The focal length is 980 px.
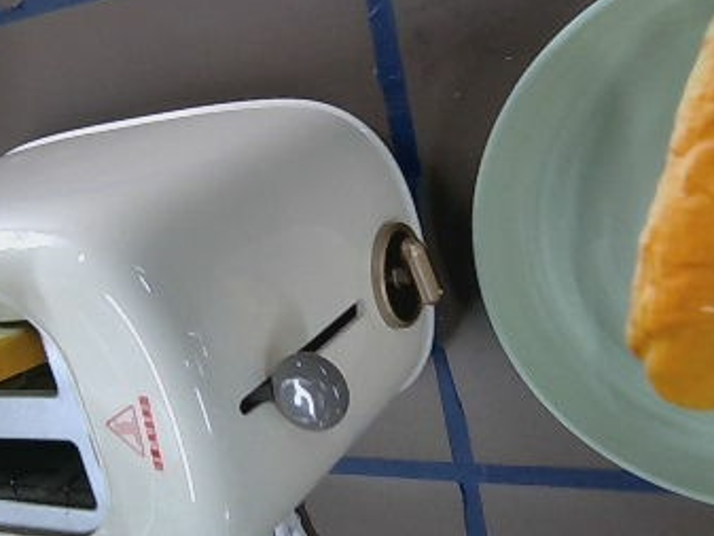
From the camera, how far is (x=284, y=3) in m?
0.412

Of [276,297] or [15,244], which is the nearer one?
[15,244]

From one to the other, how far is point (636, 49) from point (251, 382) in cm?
18.5

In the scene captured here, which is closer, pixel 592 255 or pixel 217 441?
pixel 217 441

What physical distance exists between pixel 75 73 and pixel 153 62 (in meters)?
0.042

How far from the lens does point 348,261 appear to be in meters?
0.380

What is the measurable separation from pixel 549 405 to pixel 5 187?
237 mm

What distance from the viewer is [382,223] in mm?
399

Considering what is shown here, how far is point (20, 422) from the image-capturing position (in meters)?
0.330

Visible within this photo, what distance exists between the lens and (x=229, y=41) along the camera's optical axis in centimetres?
42.6

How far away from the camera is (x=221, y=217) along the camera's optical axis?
33.4 cm

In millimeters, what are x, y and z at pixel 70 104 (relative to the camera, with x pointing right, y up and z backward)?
(-137, 78, -462)

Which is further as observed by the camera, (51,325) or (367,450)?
(367,450)

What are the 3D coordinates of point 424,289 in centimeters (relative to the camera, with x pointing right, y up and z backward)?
(2.8, -0.9, -40.5)

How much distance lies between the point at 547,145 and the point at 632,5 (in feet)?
0.204

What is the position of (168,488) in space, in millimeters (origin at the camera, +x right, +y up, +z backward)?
(-61, -72, -314)

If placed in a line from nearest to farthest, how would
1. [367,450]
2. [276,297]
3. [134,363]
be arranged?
[134,363] < [276,297] < [367,450]

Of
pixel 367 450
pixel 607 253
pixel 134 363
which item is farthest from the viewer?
pixel 367 450

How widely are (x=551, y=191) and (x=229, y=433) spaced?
0.171 meters

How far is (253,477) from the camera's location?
32.2cm

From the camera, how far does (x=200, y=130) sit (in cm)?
39.7

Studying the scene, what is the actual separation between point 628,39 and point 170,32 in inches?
7.66

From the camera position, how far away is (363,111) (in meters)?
0.420
